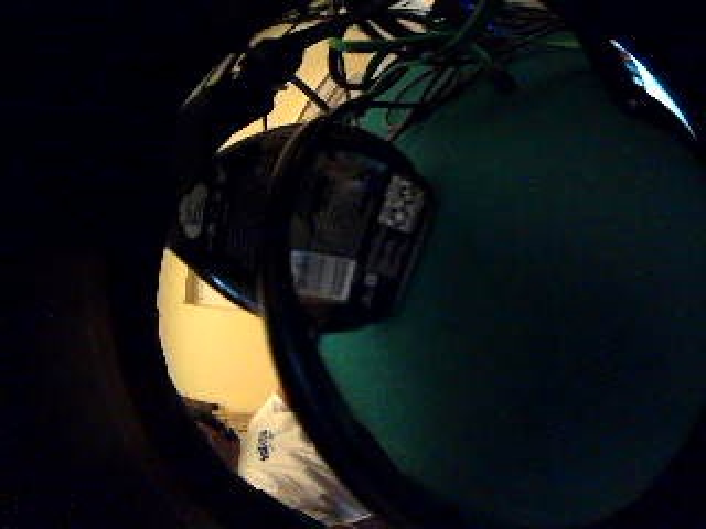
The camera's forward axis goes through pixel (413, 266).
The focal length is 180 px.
additional distance the spot at pixel (356, 267) beyond the spot at pixel (506, 276): 21mm.
additional distance the spot at pixel (309, 285) beyond the spot at pixel (541, 177): 21mm.
the spot at pixel (484, 239) distance from lens: 80mm.
